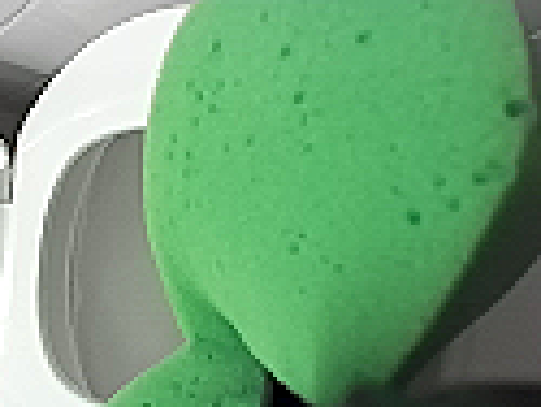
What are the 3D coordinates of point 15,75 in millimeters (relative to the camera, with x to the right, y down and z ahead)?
(-343, -172, 484)

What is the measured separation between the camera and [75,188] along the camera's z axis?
0.392 m

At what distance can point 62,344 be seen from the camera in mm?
362

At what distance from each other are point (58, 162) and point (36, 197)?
0.169ft

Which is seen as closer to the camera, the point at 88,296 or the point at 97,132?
the point at 97,132

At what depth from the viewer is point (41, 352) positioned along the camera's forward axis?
32.9cm

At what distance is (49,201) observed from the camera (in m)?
0.364

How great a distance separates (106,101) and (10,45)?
0.202 m

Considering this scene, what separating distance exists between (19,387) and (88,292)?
0.382 feet

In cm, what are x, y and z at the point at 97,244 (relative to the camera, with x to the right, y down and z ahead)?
(-20.8, 4.9, 43.9)

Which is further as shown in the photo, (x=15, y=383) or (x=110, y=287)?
(x=110, y=287)

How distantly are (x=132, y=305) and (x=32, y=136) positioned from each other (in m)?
0.224

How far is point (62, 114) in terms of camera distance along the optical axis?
34.8cm

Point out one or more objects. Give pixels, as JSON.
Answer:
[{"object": "bright green sponge", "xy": [348, 197]}]

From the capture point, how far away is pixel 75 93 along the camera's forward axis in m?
0.334

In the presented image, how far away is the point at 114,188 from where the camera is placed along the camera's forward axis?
445 mm

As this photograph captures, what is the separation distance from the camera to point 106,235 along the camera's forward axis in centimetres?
44.8

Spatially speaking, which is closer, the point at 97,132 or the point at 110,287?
the point at 97,132
